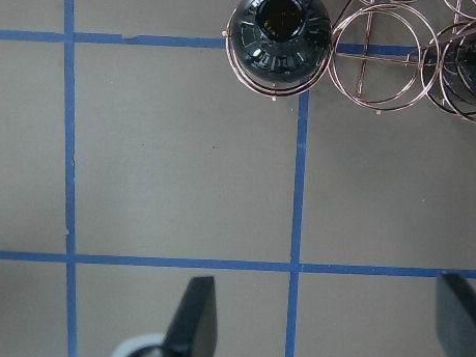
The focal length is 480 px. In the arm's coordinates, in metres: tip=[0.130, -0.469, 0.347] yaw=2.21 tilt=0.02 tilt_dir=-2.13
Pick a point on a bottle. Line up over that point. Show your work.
Bottle: pixel (280, 29)
Where the gripper would land: (303, 148)
Offset right in the picture ≈ -0.015 m
Offset up in the picture ≈ 0.097 m
Picture right, in the arm's axes = (cos(yaw), sin(yaw)) = (cos(2.21), sin(2.21)) = (-0.597, 0.803)
Picture up, in the arm's axes = (-sin(yaw), cos(yaw)) = (-0.803, -0.597)
Move = offset right × picture right + offset up × picture up = -0.015 × (-0.597, 0.803) + 0.097 × (-0.803, -0.597) = (-0.069, -0.070) m
New position = tip + move = (0.130, -0.469) + (-0.069, -0.070) = (0.061, -0.539) m
Length of the move = √((-0.069)² + (-0.070)²) = 0.098 m
Lined up already (within 0.02 m)? 0.098 ≥ 0.02, so no
